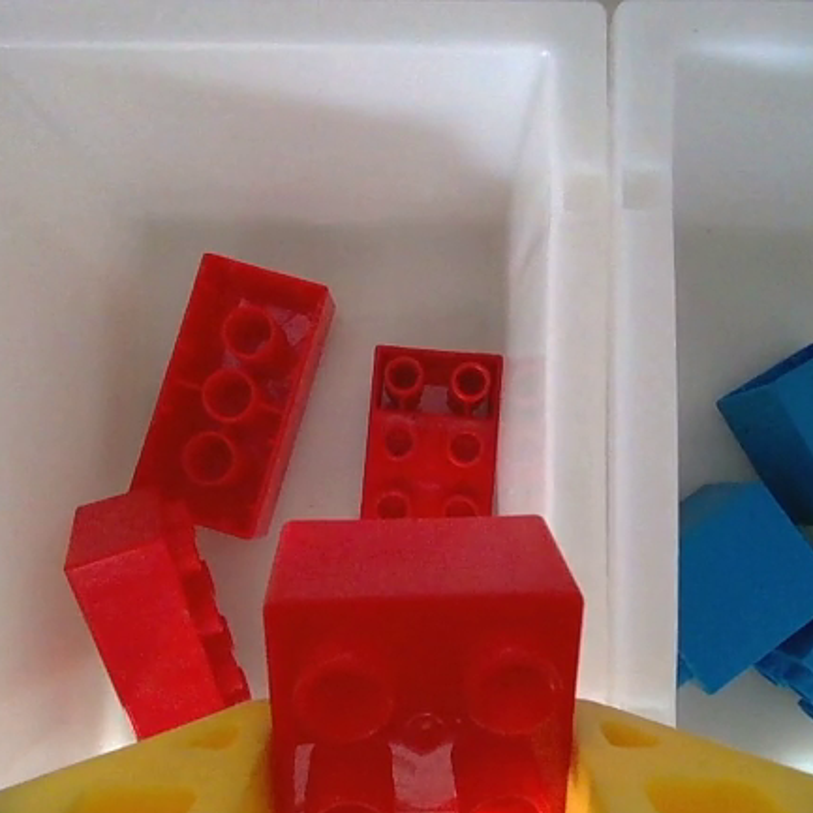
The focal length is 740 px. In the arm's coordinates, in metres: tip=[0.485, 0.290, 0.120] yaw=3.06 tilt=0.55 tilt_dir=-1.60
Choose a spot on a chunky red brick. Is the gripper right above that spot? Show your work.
Chunky red brick: pixel (423, 686)
Going straight down, the gripper lands at: (420, 737)
Gap right in the picture ≈ 0.001 m
Gap up in the picture ≈ 0.010 m
Picture right, in the arm's axes = (cos(yaw), sin(yaw)) = (cos(3.06), sin(3.06)) = (-0.997, 0.082)
Picture up, in the arm's axes = (-sin(yaw), cos(yaw)) = (-0.082, -0.997)
Move = gap right × picture right + gap up × picture up = 0.001 × (-0.997, 0.082) + 0.010 × (-0.082, -0.997) = (-0.002, -0.010) m
Target = tip + move = (0.485, 0.290) + (-0.002, -0.010) = (0.483, 0.280) m
Distance to move = √((-0.002)² + (-0.010)²) = 0.010 m
Lined up (within 0.02 m)? 0.010 < 0.02, so yes
